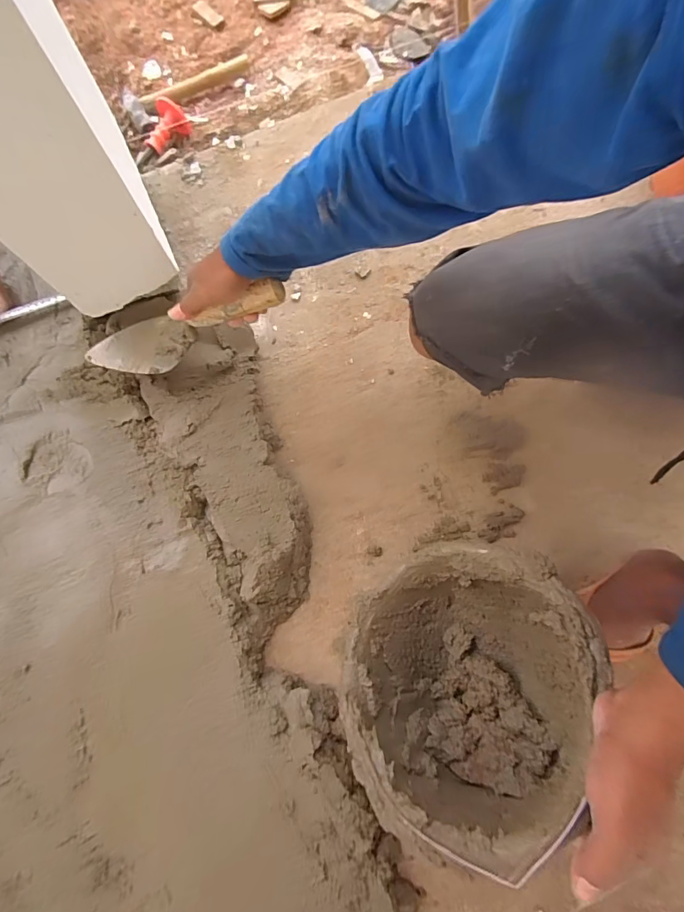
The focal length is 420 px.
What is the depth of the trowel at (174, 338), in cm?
54.0
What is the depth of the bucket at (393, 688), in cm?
44.0
